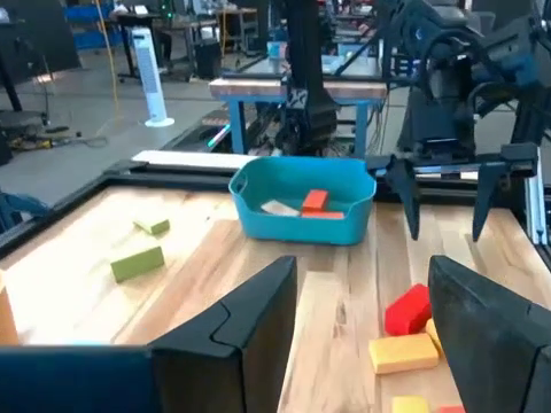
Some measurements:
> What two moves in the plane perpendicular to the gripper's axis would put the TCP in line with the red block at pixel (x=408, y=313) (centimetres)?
Right 6.5cm, down 17.1cm
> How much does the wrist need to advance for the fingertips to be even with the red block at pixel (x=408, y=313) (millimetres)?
Around 221mm
